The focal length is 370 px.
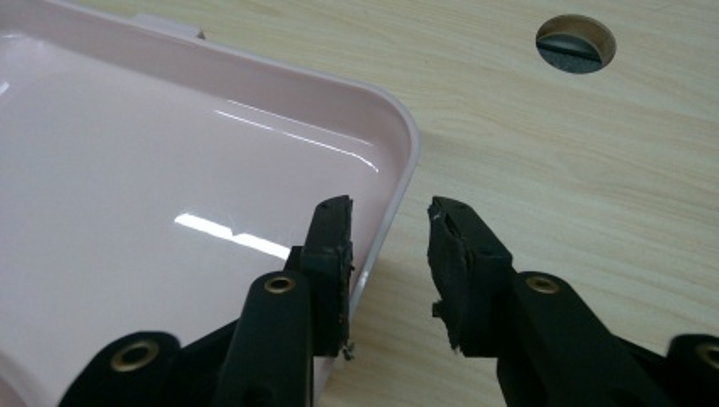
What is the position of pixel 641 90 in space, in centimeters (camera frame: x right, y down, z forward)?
(17.7, -7.0, 22.9)

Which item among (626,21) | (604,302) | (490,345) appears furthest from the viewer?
(626,21)

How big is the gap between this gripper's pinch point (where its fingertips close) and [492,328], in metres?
0.045

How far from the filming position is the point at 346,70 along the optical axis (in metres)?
0.254

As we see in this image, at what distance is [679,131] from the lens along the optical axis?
217 millimetres

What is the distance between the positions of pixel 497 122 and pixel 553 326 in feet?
0.631

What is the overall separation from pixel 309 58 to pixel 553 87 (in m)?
0.164

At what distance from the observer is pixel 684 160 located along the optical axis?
0.691 ft

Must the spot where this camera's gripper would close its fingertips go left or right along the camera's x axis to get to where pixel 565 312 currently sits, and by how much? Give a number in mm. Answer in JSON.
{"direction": "right", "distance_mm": 27}

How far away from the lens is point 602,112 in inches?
8.90

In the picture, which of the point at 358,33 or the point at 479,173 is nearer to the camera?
the point at 479,173

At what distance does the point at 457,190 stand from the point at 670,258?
11.6 cm

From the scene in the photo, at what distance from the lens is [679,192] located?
0.205m

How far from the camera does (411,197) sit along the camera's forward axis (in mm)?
218

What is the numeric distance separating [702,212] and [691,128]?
0.054 metres

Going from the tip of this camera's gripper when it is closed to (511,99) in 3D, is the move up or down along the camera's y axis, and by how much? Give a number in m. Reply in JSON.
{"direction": "up", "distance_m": 0.073}

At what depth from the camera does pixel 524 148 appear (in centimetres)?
22.2

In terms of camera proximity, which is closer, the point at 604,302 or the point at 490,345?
the point at 490,345

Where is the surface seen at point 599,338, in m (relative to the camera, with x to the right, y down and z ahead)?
(0.037, 0.021, 0.057)

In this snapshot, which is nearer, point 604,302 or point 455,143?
point 604,302

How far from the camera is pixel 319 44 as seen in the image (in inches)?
10.38

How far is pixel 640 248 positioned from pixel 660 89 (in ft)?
0.352

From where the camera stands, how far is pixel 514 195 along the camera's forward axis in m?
0.213

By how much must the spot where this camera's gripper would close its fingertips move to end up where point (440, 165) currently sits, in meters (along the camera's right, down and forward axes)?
(0.040, -0.029, 0.111)

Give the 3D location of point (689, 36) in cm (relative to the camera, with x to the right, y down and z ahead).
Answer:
(21.5, -10.8, 23.9)

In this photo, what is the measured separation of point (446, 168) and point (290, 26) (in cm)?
15.9

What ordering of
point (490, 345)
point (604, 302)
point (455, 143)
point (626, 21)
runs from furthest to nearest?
1. point (626, 21)
2. point (455, 143)
3. point (604, 302)
4. point (490, 345)
